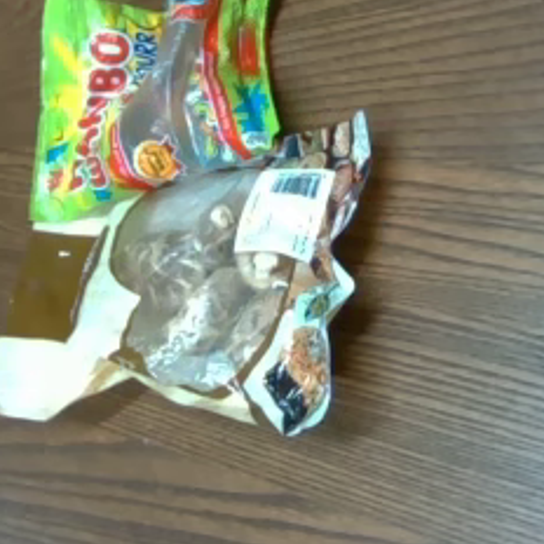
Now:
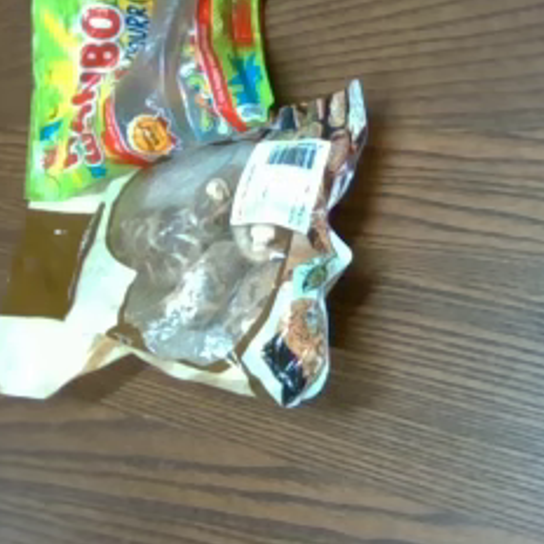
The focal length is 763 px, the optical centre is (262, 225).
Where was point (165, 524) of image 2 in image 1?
out of view
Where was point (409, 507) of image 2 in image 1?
[407, 538]
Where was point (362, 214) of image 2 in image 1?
[364, 243]
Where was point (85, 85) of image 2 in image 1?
[92, 109]
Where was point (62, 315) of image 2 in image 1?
[64, 337]
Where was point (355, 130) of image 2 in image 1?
[359, 160]
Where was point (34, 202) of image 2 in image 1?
[38, 224]
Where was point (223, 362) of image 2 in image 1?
[225, 388]
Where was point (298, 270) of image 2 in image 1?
[301, 299]
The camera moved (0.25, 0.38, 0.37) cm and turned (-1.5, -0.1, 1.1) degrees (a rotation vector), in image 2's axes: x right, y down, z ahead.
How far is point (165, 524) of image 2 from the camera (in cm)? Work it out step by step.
Match in image 1: out of view, so can't triangulate
Estimated depth ≈ 38.1 cm
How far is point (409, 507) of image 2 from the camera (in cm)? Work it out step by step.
Match in image 1: (407, 538)
Lens distortion: small
Without the rotation = (407, 538) rotated by (1.5, 0.1, -1.1) degrees = (413, 512)
Disparity in y = 512 - 507 = 5 px, too small to triangulate
Estimated depth ≈ 31.6 cm
